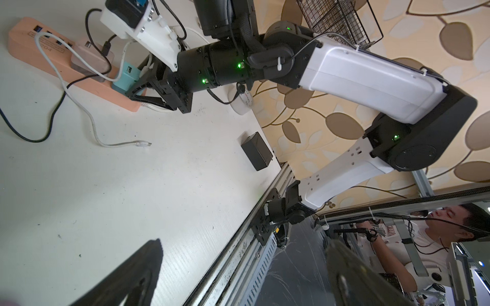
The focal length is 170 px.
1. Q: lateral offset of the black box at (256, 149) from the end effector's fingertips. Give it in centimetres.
3.8 centimetres right.
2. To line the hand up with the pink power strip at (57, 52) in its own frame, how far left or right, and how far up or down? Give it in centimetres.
26.9 centimetres left; 9.7 centimetres up.
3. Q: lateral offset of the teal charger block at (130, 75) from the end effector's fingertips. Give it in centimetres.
18.7 centimetres left.
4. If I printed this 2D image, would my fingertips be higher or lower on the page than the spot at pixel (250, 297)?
Higher.
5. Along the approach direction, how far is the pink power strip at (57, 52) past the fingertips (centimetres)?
21.7 centimetres.
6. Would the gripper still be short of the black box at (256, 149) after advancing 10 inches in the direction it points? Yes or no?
Yes.
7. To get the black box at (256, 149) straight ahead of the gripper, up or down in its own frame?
Down.
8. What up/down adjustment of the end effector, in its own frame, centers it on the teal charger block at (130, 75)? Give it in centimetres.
6.6 centimetres up.
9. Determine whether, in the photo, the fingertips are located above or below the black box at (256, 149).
Below.
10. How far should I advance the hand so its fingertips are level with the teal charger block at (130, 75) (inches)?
9.5 inches.
